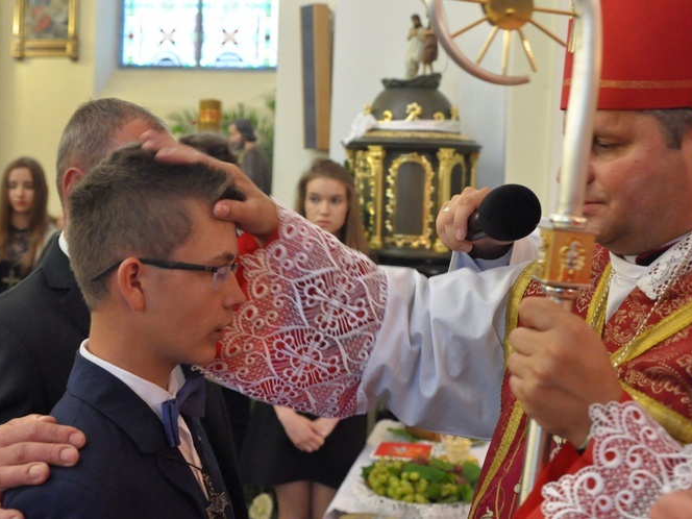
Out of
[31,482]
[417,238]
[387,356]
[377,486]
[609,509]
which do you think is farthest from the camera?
[417,238]

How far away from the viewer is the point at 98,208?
1.75 m

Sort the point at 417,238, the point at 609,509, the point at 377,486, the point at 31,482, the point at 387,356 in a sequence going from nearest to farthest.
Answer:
1. the point at 609,509
2. the point at 31,482
3. the point at 387,356
4. the point at 377,486
5. the point at 417,238

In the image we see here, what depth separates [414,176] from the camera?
23.6 ft

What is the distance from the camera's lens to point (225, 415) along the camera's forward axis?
2.47 m

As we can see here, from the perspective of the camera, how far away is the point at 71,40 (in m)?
13.4

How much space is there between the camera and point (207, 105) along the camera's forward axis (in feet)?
38.0

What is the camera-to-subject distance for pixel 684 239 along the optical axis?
5.71ft

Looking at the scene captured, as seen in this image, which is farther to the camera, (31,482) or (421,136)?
(421,136)

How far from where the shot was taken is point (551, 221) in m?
1.18

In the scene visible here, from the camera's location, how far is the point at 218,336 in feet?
5.89

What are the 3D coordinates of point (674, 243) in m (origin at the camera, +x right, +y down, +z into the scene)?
(0.61, -0.03, 1.76)

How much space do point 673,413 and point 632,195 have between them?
0.38 meters

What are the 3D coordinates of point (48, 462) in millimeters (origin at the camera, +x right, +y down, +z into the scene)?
(-502, 342, 1603)

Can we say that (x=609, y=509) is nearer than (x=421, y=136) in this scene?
Yes

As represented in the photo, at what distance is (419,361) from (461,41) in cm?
633

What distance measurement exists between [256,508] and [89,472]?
2.88 meters

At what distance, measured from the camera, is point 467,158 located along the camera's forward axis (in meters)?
7.39

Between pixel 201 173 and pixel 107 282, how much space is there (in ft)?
0.87

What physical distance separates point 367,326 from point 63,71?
12.6 meters

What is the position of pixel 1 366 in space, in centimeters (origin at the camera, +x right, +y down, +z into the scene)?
(-78, 24, 216)

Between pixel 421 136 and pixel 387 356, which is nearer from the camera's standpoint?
pixel 387 356

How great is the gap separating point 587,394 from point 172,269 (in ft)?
2.57
